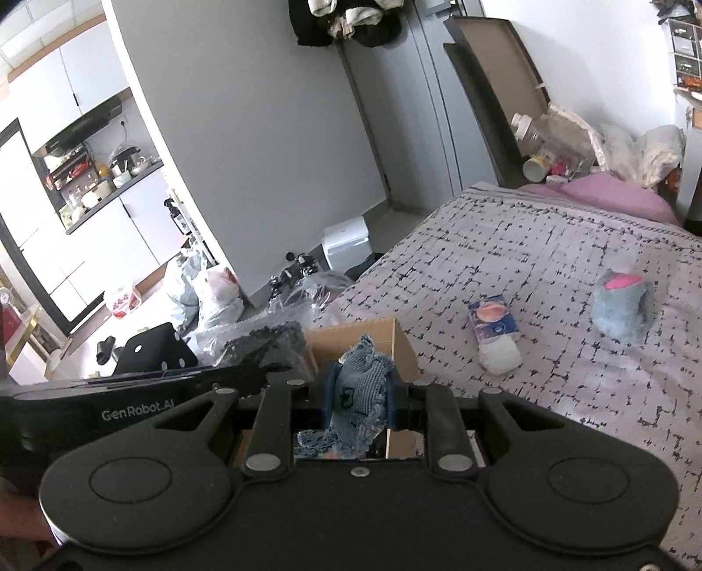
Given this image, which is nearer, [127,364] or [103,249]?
[127,364]

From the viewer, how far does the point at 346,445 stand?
11.7 cm

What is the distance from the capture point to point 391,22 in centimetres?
94.7

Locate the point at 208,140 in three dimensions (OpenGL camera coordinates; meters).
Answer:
(-0.597, 0.588, -1.091)

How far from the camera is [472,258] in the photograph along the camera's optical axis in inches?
20.10

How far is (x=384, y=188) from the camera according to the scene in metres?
1.730

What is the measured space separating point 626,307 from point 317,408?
0.351 metres

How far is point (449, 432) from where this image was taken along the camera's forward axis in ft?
0.222

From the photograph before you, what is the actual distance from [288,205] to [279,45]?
2.446 feet

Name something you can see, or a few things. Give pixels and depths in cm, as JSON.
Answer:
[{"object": "blue label", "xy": [493, 333], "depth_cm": 37.0}, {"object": "patterned bedspread", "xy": [548, 245], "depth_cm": 46.5}, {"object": "white box", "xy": [346, 245], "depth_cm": 137.4}, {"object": "blue knitted cloth", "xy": [358, 387], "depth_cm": 12.3}]

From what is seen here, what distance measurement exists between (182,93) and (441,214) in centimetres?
107.6

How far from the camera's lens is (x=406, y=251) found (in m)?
0.580

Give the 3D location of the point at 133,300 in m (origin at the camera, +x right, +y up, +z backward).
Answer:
(-1.612, -0.070, -1.927)

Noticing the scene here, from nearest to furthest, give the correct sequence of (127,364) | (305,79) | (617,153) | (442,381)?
(442,381) < (617,153) < (127,364) < (305,79)

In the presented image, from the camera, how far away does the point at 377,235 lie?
163.1 cm

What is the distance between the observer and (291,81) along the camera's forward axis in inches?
47.43

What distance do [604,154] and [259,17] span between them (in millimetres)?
1353

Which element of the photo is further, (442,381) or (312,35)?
(312,35)
